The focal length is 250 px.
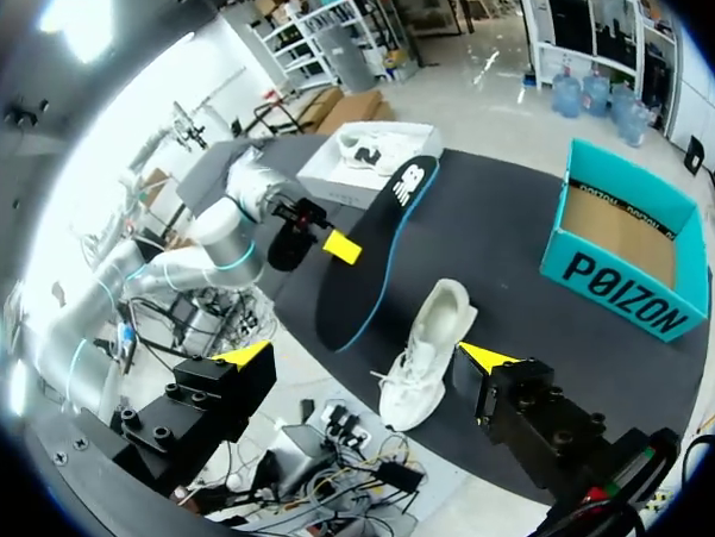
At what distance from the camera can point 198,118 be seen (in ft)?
9.191

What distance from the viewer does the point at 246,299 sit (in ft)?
6.107

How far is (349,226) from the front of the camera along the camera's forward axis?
70.7 cm

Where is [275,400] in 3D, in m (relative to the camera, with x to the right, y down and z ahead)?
(-0.525, 0.841, 1.387)

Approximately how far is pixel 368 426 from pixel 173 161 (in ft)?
14.812

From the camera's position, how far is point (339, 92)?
248.8cm

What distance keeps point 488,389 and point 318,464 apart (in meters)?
1.204

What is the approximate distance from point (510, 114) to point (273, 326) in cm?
264.9

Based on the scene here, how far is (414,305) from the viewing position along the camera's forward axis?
0.520m

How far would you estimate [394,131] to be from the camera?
0.720 metres

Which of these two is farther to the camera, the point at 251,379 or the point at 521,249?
the point at 521,249

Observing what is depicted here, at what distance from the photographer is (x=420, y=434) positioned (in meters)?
0.391

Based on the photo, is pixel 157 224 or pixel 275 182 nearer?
pixel 275 182

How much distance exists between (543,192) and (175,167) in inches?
184.50

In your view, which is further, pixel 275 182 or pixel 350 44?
pixel 350 44

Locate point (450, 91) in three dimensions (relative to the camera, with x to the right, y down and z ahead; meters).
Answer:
(1.026, -1.976, 2.169)

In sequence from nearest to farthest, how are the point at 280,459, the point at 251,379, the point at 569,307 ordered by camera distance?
the point at 251,379 → the point at 569,307 → the point at 280,459

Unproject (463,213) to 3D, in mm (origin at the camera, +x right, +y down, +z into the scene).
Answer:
(257, -132, 565)

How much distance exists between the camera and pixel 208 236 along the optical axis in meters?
0.395

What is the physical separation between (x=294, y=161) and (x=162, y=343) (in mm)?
2077

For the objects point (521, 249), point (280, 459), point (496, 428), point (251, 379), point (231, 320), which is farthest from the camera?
point (231, 320)

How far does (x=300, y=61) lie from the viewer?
11.660 feet

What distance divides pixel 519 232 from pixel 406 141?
416 millimetres
